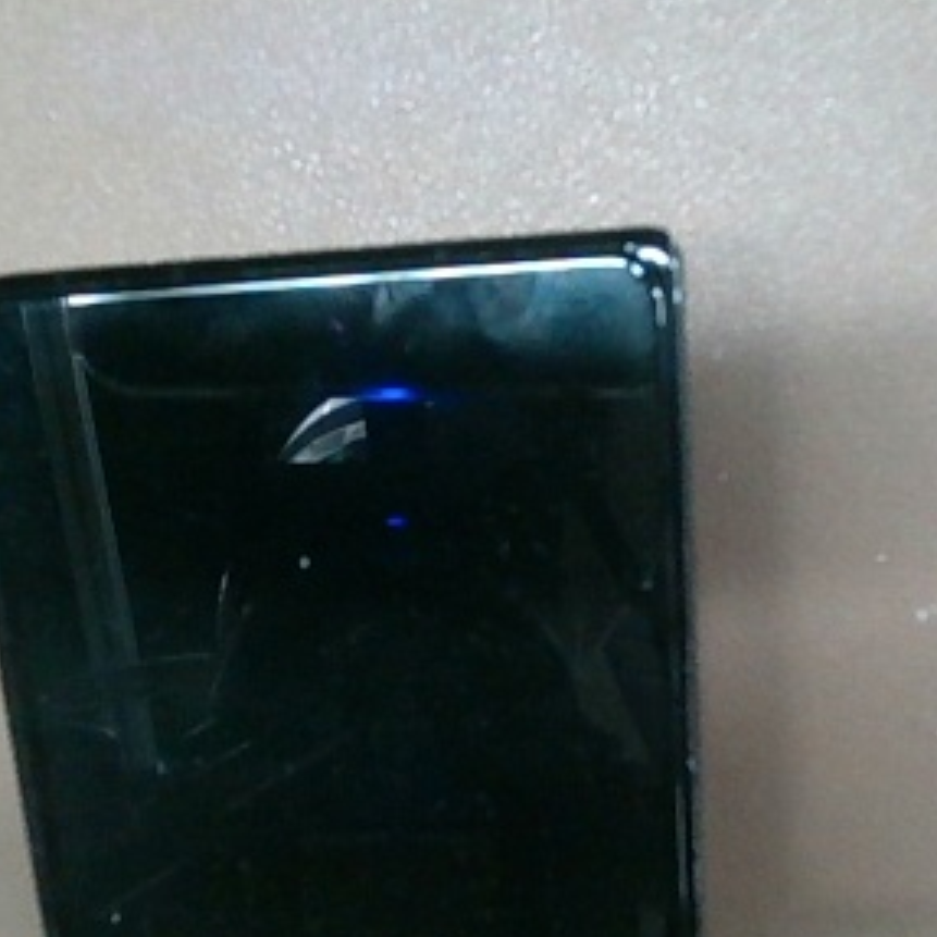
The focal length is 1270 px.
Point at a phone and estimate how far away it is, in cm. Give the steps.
Pixel: (337, 576)
Edges: (31, 834), (694, 814)
Size in pixels = sqrt((694 - 31)^2 + (834 - 814)^2) = 663 px
Actual size ≈ 6.9 cm
Depth = focal length * actual size / size in pixels = 1270 * 6.9 / 663 = 13.2 cm
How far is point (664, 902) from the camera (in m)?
0.134
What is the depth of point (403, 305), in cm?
11.9
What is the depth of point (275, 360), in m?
0.120
